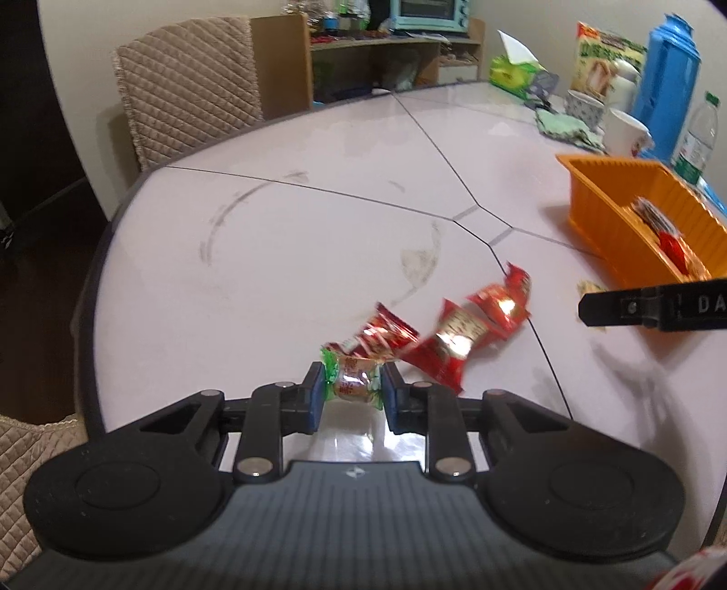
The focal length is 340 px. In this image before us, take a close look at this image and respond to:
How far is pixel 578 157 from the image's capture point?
291 millimetres

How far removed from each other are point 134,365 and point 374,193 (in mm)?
276

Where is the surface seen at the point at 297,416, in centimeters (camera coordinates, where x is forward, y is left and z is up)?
(9.5, 1.7, -3.9)

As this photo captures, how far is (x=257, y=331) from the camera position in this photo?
23.2 centimetres

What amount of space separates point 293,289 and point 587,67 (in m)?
0.848

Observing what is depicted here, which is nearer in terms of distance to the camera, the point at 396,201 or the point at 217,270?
the point at 217,270

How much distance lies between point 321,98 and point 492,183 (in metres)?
1.125

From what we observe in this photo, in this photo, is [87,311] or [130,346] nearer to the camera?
[130,346]

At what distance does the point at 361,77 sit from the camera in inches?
52.67

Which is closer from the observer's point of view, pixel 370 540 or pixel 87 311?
pixel 370 540

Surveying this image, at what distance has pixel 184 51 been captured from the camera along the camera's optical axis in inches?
28.48

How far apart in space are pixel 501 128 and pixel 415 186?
280 mm

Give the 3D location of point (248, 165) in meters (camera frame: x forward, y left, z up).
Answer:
(0.392, 0.133, 0.152)

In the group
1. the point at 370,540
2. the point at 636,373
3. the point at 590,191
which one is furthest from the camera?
the point at 590,191

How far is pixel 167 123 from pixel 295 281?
90.6 cm

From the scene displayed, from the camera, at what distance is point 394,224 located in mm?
308

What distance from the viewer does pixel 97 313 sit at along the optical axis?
24.0cm

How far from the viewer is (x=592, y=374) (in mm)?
201

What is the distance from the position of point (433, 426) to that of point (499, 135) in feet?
1.717

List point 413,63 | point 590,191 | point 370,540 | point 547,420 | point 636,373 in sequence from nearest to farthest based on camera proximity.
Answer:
point 370,540 < point 547,420 < point 636,373 < point 590,191 < point 413,63

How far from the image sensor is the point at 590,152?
464 mm

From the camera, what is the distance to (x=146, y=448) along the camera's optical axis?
58 millimetres

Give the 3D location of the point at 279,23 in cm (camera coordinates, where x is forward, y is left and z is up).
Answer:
(81.0, 23.7, 82.8)
